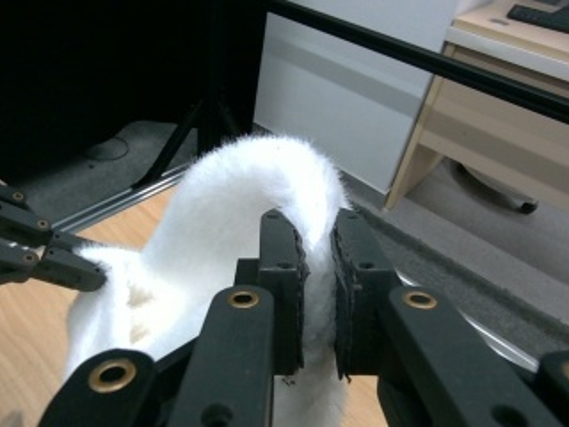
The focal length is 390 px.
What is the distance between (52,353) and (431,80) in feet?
4.11

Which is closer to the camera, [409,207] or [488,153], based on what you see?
[488,153]

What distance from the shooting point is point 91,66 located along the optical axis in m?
1.36

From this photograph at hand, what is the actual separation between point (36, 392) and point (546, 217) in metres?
1.91

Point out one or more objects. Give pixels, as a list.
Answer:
- beanie [230, 214]

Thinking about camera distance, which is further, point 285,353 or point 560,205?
point 560,205

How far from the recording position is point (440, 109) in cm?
129.6

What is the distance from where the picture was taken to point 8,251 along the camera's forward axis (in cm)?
19.8

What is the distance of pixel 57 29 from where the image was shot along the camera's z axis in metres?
1.20

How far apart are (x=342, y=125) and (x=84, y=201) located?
3.426 feet

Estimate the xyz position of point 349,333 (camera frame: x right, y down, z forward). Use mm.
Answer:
(13, 25, 81)

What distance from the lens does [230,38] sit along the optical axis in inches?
53.84

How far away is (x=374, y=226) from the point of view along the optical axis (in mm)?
1511

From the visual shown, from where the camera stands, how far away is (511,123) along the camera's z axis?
1.18 metres

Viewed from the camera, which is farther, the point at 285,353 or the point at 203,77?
the point at 203,77

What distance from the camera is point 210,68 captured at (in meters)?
1.39

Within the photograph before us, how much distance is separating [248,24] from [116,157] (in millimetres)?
824

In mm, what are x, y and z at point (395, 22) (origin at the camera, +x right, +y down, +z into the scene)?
(350, -603, 1218)
